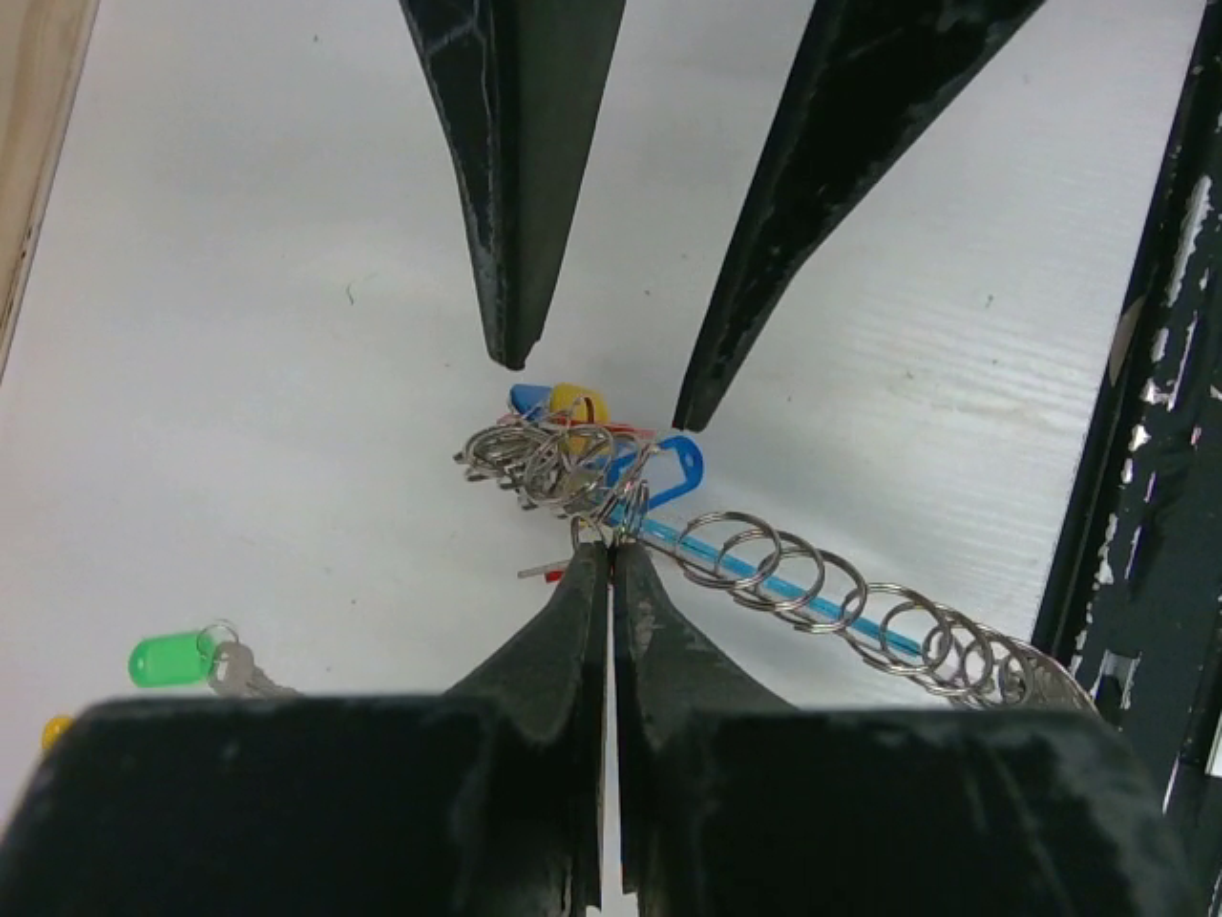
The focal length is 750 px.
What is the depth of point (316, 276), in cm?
34.0
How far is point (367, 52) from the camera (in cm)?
34.1
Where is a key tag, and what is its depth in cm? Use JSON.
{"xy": [167, 660], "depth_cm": 33.9}
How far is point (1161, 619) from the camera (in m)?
0.257
